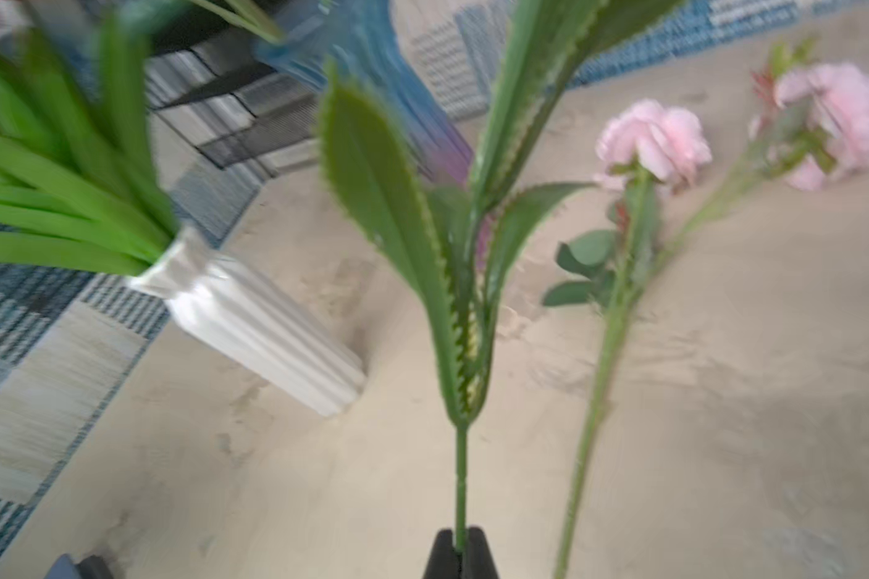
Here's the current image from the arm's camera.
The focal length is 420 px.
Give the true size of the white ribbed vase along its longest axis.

0.180 meters

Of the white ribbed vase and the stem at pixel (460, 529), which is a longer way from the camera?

the white ribbed vase

